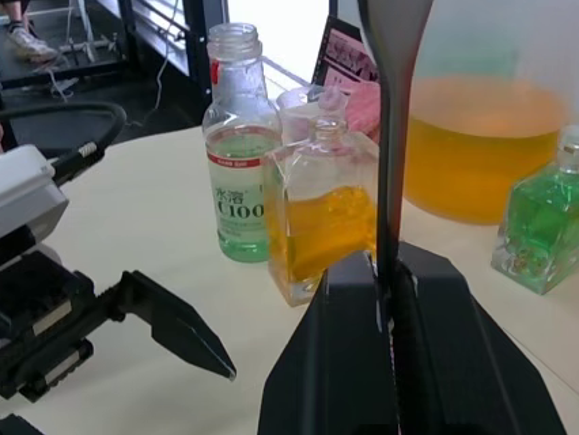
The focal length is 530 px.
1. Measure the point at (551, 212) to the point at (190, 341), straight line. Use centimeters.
It's about 30 centimeters.
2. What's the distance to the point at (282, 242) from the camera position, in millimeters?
406 millimeters from the camera.
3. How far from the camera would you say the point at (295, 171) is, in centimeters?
Around 39 centimeters.
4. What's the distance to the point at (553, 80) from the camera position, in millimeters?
Close to 441 millimeters.
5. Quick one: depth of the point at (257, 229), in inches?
Estimated at 18 inches.
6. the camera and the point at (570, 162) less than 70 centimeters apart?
yes
